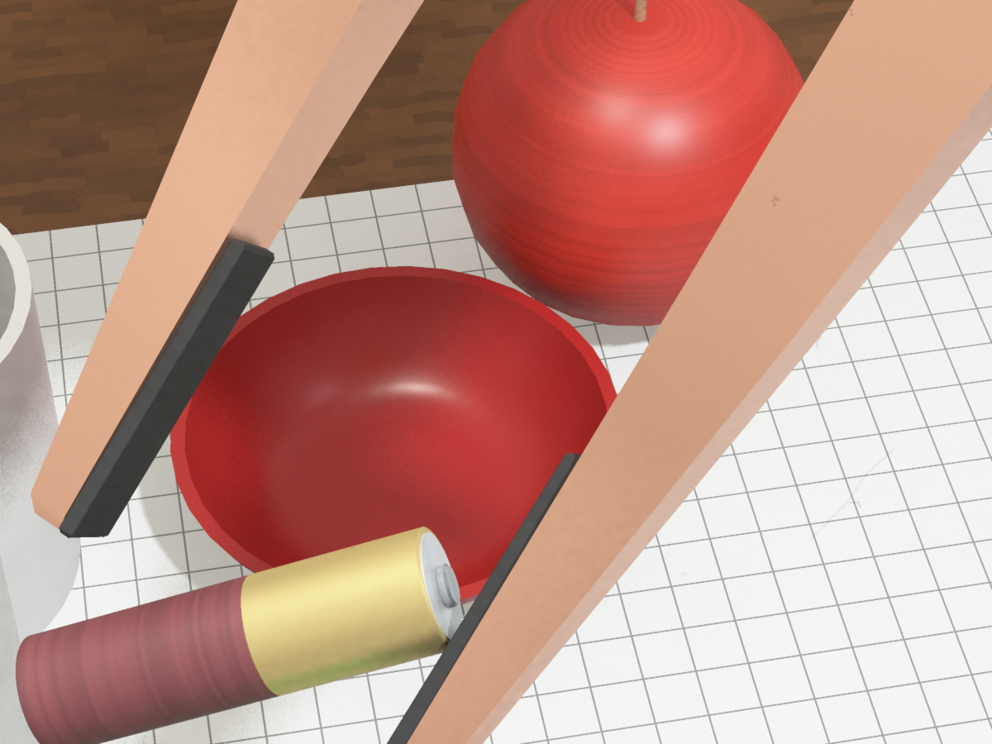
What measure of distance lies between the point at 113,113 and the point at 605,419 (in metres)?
1.623

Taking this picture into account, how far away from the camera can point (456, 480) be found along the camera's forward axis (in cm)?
54.2

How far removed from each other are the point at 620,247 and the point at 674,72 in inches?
1.51

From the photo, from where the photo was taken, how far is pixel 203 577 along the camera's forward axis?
20.85 inches

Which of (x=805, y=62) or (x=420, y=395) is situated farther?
(x=805, y=62)

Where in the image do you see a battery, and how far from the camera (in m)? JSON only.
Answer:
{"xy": [240, 641], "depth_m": 0.283}

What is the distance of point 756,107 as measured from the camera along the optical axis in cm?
53.4

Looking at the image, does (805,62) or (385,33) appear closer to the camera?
(385,33)

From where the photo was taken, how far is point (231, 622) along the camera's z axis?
283 mm

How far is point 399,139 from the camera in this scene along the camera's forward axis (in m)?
1.840

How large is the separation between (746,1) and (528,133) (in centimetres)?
144.6

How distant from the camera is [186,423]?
526 millimetres

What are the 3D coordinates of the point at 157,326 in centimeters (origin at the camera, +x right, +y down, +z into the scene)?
(-3.8, -0.5, 28.7)

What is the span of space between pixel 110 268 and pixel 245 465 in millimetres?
78

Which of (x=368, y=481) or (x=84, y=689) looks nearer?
(x=84, y=689)

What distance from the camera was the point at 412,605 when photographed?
0.278 m

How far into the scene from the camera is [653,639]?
519mm

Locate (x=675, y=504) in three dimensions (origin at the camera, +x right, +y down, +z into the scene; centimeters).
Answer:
(2.0, 1.5, 28.3)
